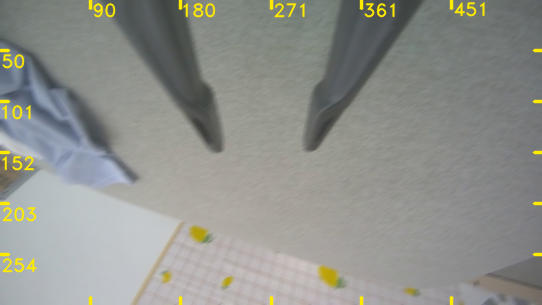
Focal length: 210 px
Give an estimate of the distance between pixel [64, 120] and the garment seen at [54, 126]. I get 1.2 cm.
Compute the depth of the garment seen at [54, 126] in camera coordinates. Its depth is about 23.5 cm.
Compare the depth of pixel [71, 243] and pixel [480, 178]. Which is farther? Looks like pixel [71, 243].
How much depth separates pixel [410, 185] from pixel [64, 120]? Something like 5.0 cm.
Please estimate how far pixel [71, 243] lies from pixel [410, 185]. roughly 145.7 cm
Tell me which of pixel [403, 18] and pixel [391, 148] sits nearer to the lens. Pixel [403, 18] is closer to the camera.
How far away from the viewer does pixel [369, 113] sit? It's roughly 15.6 cm from the lens.
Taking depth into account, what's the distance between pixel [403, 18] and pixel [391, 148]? I'd say 14.0 cm.
